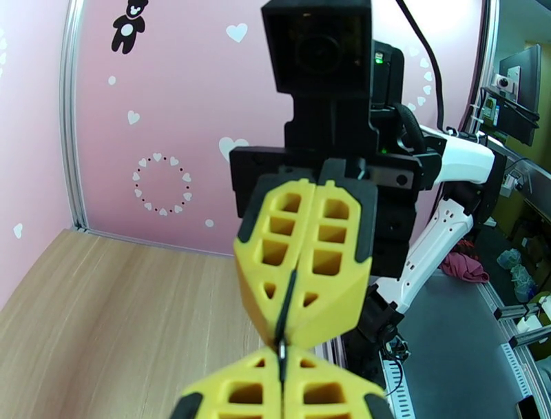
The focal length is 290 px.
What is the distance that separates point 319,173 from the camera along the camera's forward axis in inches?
5.11

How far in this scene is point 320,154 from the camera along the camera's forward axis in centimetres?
14.3

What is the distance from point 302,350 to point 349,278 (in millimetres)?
28

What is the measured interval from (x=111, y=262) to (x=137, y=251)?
0.254 ft

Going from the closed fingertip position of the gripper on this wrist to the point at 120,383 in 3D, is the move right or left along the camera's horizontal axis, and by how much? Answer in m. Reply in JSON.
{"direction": "left", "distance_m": 0.269}

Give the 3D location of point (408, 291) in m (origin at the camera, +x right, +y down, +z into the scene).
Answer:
(0.195, 0.117, 0.411)

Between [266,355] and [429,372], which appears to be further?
[429,372]

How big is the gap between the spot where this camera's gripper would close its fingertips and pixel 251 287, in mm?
28

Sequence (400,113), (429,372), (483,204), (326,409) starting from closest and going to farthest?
1. (326,409)
2. (400,113)
3. (483,204)
4. (429,372)

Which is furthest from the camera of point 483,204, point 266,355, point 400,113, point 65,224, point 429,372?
point 65,224

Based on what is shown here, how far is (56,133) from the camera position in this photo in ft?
1.817

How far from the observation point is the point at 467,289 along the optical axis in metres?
0.698

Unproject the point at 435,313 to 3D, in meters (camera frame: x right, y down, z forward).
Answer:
(0.375, 0.238, 0.606)

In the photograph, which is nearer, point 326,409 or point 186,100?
point 326,409

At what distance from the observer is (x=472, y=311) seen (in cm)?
61.6

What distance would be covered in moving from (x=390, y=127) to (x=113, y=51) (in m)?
0.673

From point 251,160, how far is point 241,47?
0.525 meters

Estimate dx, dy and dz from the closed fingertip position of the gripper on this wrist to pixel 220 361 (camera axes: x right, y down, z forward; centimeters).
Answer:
(-10.9, 19.8, 34.9)

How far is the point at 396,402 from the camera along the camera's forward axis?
0.395 m

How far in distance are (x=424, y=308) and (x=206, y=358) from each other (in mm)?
511

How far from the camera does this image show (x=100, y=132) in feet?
2.008

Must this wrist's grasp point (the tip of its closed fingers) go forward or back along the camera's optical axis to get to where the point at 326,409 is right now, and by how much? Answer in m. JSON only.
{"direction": "back", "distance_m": 0.034}

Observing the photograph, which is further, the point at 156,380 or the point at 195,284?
the point at 195,284

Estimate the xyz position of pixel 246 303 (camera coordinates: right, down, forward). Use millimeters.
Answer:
(-13, 31, 101)

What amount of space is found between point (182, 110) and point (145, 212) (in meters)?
0.297

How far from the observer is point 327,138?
0.471 feet

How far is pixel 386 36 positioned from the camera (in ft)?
1.675
